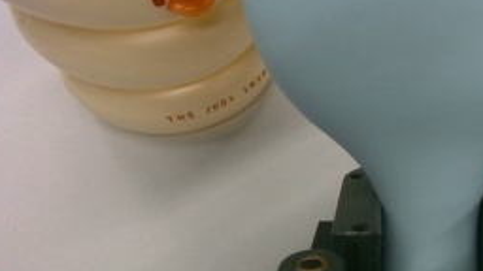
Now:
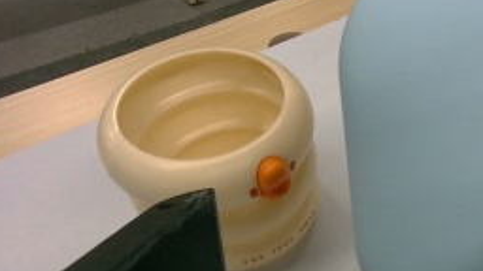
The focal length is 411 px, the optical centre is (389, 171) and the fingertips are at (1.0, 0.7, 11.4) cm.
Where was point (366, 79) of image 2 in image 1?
out of view
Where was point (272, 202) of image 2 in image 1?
[196, 32]
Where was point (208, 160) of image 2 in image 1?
out of view
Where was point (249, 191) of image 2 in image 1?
out of view
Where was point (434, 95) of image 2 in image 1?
out of view
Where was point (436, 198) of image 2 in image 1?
out of view
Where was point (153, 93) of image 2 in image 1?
out of view
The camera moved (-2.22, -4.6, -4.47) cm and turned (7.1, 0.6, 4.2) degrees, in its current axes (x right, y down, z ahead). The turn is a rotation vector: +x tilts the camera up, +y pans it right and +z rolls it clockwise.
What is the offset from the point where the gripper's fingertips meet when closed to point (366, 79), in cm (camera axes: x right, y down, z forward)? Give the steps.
Match in image 1: out of view, so can't triangulate
Estimated depth: about 11.6 cm
Right of the camera = (x - centre x) * depth / focal length = (366 - 389) * 11.6 / 411 = -0.6 cm
Down from the camera = (y - centre y) * depth / focal length = (79 - 171) * 11.6 / 411 = -2.6 cm
Offset = (right, down, depth) - fingertips = (-0.6, -2.6, 11.6) - (1.0, 0.7, 11.4) = (-1.6, -3.3, 0.2) cm
Is that point where the fingertips would close? no
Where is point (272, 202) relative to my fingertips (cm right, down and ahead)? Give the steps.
Match in image 1: (196, 32)
Lens distortion: small
Without the rotation = (196, 32) rotated by (-7.1, -0.6, -4.2) degrees = (189, 100)
Parallax in y = 100 - 202 = -102 px
Pixels from centre = 100 - 171 = -71 px
Depth = (focal length * move down - pixels from centre * move ahead) / parallax = (411 * (-4.6) - (-71) * (-4.47)) / (-102) = (-1890.6 - 317.37) / (-102) = -2207.97 / (-102) = 21.6 cm
Right of the camera = (x - centre x) * depth / focal length = (272 - 389) * 21.6 / 411 = -6.1 cm
Down from the camera = (y - centre y) * depth / focal length = (202 - 171) * 21.6 / 411 = 1.6 cm
Offset = (right, down, depth) - fingertips = (-6.1, 1.6, 21.6) - (1.0, 0.7, 11.4) = (-7.1, 0.9, 10.2) cm
Is that point where the fingertips would close? no
